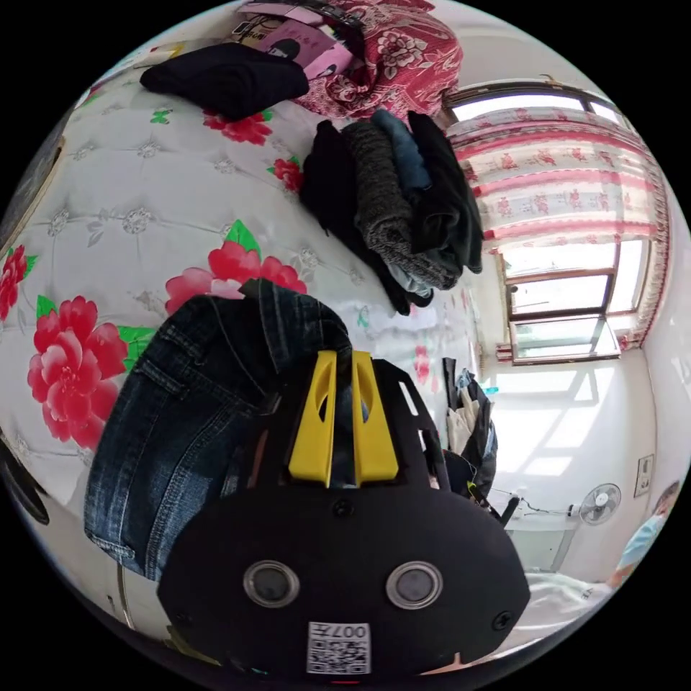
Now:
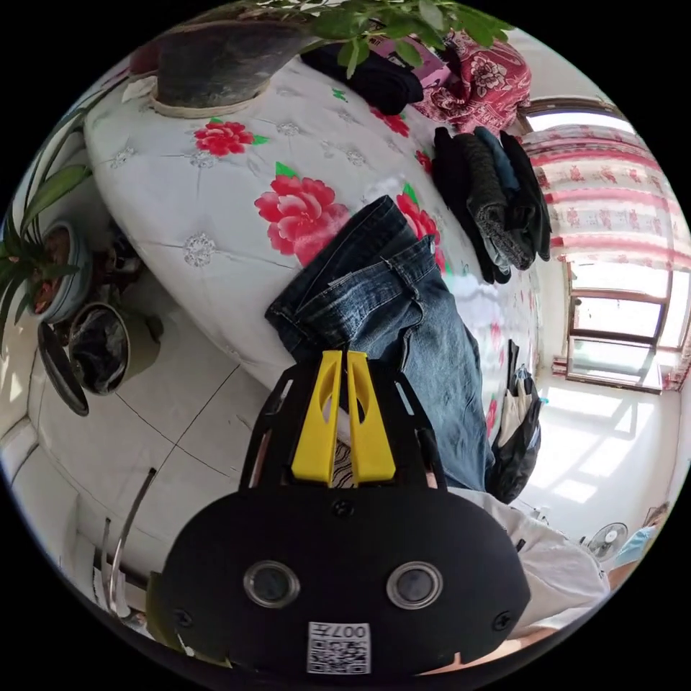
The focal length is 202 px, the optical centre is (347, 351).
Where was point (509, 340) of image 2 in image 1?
[443, 359]
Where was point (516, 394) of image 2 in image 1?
[461, 406]
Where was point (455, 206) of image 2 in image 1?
[340, 229]
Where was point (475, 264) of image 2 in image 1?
[380, 298]
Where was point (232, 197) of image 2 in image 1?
out of view
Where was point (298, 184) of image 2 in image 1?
[55, 326]
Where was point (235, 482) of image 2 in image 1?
hidden
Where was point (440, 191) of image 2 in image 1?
[312, 211]
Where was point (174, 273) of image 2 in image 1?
out of view
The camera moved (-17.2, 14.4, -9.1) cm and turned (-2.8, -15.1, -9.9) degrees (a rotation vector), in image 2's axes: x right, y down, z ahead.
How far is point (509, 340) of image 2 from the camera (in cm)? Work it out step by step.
In image 1: (443, 359)
Lens distortion: too large to triangulate
Estimated depth ≈ 80.9 cm
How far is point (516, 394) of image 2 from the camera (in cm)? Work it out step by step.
In image 1: (461, 406)
Lens distortion: too large to triangulate
Estimated depth ≈ 96.8 cm
